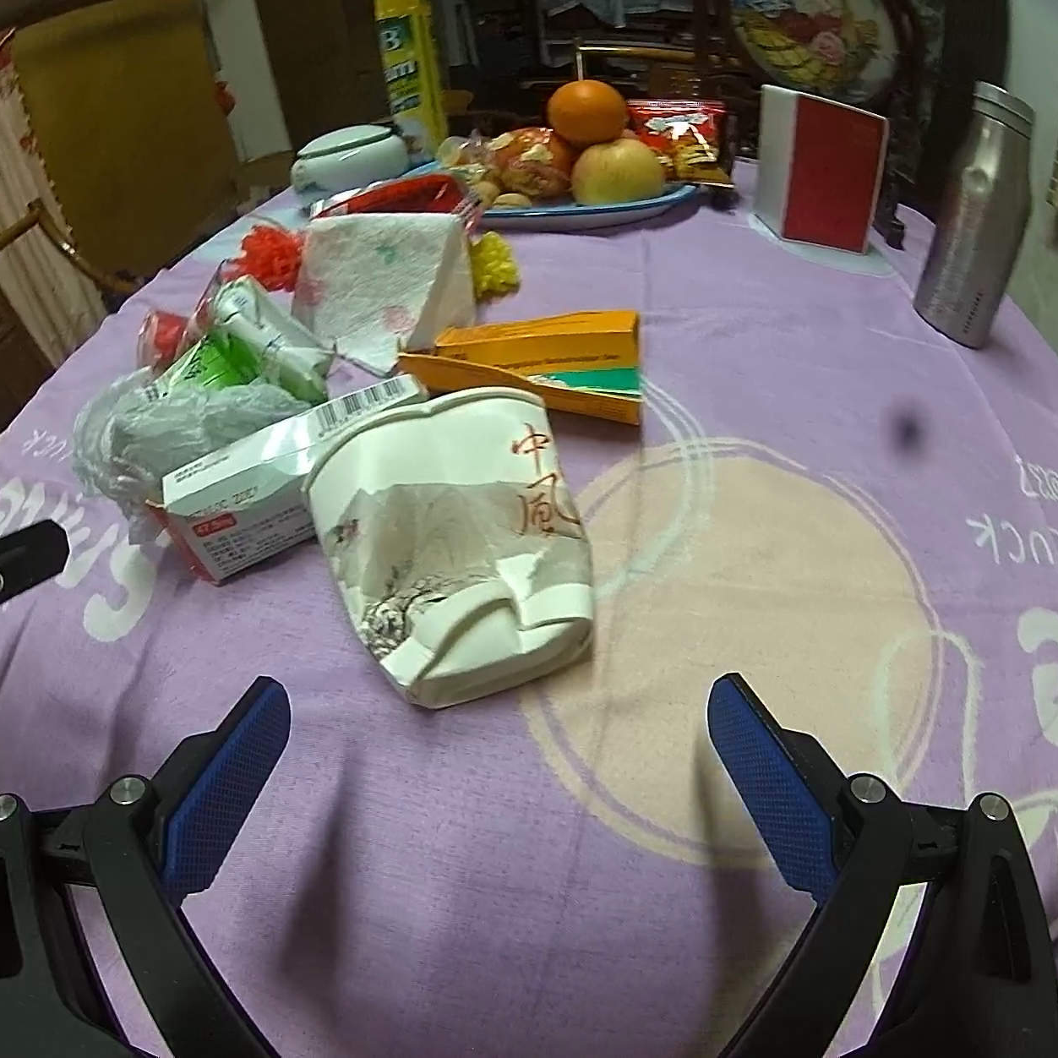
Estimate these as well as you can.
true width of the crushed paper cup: 7.5 centimeters
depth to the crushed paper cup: 15.4 centimeters
